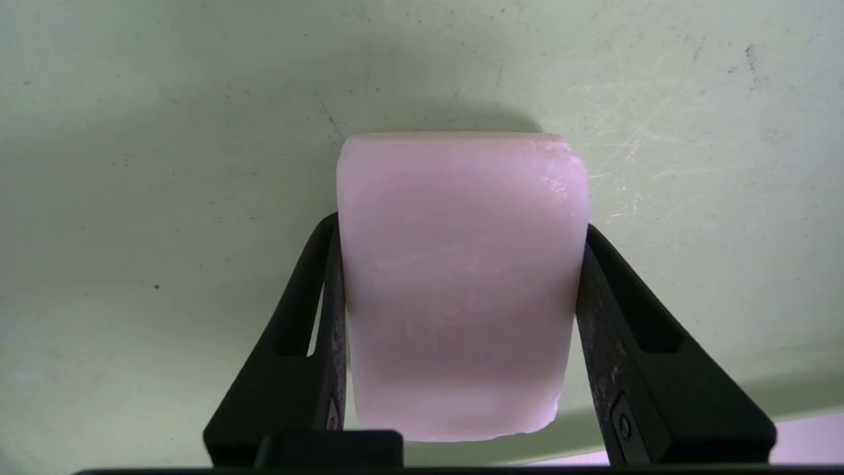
How wide should I open the fingers to get around the white soap block? Approx. 59 millimetres
